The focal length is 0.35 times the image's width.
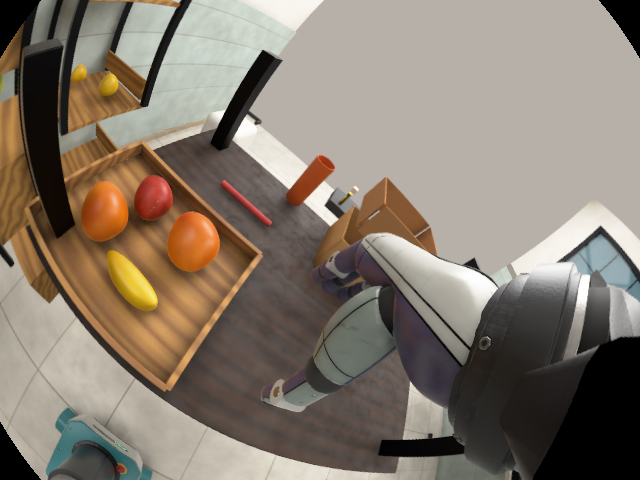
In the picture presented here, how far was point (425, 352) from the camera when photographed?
5.2 cm

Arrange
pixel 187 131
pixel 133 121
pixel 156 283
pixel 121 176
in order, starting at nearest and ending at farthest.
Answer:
pixel 156 283 → pixel 121 176 → pixel 133 121 → pixel 187 131

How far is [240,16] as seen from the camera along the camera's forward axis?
3.038 ft

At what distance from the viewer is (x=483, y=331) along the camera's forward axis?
0.040 metres

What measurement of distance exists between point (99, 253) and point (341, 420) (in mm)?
535

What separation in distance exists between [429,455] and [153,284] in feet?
1.950

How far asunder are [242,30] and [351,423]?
2.230m

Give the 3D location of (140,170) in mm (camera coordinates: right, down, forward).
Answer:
(-365, -141, 331)

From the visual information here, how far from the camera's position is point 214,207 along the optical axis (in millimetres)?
452

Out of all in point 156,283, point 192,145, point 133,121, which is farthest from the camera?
point 133,121

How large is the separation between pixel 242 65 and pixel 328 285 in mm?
2222

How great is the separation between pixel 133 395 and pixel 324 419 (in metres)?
0.913

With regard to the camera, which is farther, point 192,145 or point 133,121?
point 133,121

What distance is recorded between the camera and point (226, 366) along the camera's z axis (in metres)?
0.295

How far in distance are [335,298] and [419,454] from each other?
1.427ft

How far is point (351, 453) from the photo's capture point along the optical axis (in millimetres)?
307

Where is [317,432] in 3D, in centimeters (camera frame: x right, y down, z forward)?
(-0.5, 36.3, 30.7)

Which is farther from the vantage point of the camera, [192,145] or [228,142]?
[228,142]

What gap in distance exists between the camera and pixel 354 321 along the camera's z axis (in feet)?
0.259

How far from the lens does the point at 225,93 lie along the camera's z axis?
1693 mm

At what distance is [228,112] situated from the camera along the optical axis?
481mm

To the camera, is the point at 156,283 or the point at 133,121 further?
the point at 133,121

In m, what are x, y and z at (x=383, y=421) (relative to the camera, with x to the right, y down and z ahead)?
(0.156, 0.446, 0.401)
